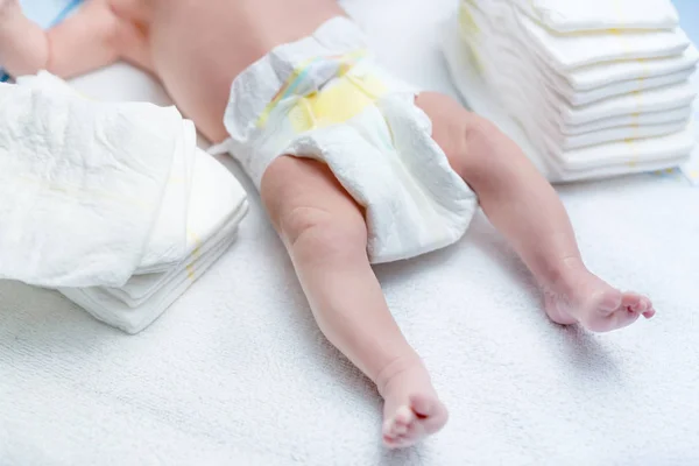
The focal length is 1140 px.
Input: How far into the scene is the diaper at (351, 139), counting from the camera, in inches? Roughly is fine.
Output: 28
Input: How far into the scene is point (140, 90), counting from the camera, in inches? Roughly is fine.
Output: 33
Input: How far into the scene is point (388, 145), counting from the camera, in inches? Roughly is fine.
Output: 28
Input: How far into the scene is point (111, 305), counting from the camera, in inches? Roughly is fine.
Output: 26
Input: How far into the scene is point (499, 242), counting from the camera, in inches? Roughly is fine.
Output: 29
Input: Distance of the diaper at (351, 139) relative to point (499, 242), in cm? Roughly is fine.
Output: 12
